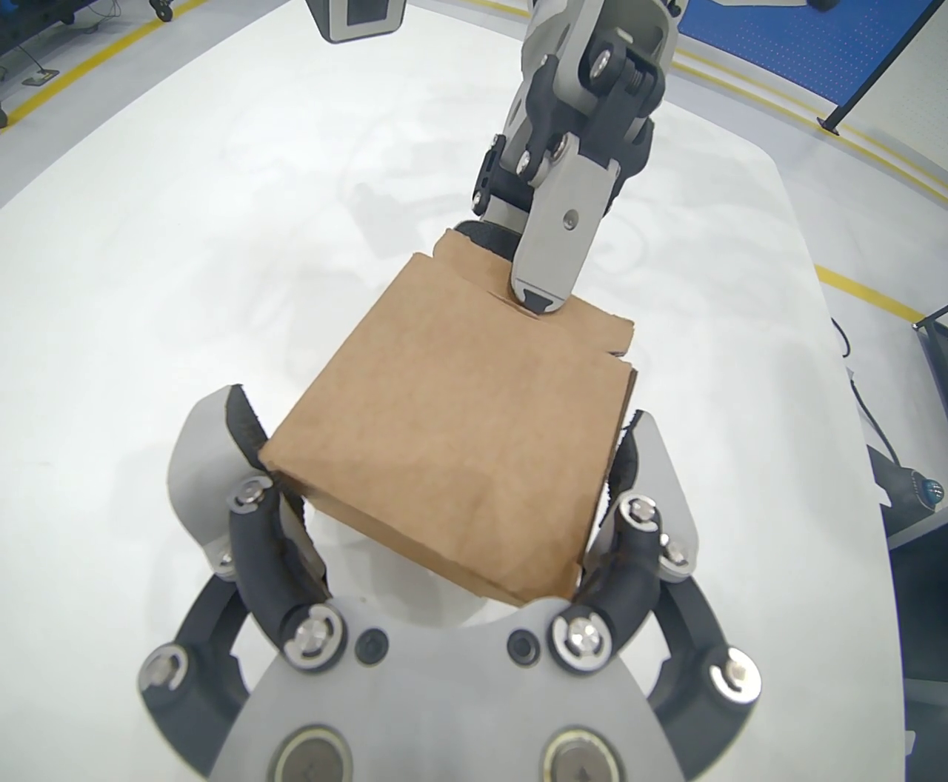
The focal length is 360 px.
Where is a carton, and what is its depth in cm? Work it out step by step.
Pixel: (460, 423)
Edges: (342, 345), (601, 484)
Size in pixels = √((601 - 342)² + (484 - 345)²) = 294 px
Physical size ≈ 8.1 cm
Depth = focal length · physical size / size in pixels = 360 · 8.1 / 294 = 9.9 cm
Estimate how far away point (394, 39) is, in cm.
34.2
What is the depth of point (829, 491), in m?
0.206
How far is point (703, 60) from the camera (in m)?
2.039
